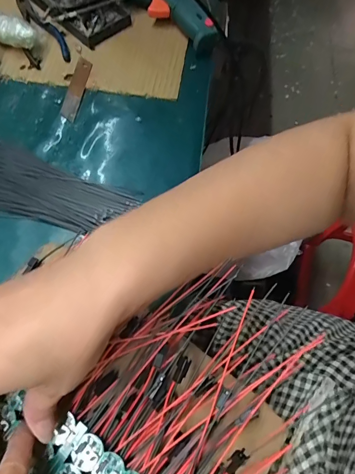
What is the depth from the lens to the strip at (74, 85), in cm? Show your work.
Opposite edges: (86, 59), (66, 119)
Real size parallel to the image plane ≈ 7.2 cm
Apparent size = √((86 - 66)² + (119 - 59)²) = 63 px
Focal length ≈ 370 px
Distance = focal length · real size / apparent size = 370 · 7.2 / 63 = 42.3 cm
